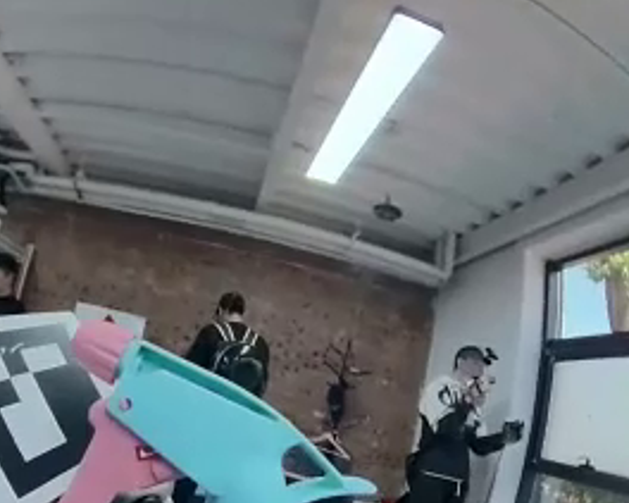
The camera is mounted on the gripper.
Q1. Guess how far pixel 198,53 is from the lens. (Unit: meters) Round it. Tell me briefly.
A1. Measured from the camera, pixel 198,53 is 2.12 meters away.

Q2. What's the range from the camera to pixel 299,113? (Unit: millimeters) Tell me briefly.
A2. The z-distance from the camera to pixel 299,113 is 2229 millimeters.

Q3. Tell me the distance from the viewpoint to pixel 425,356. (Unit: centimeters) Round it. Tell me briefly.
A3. Pixel 425,356 lies at roughly 341 centimeters from the camera.

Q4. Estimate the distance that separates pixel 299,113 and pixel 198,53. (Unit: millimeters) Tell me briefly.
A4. Measured in 3D, the distance from pixel 299,113 to pixel 198,53 is 712 millimeters.

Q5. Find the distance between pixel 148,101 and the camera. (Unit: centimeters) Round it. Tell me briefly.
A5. Pixel 148,101 sits 261 centimeters from the camera.

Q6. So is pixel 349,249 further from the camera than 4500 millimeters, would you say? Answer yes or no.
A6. no

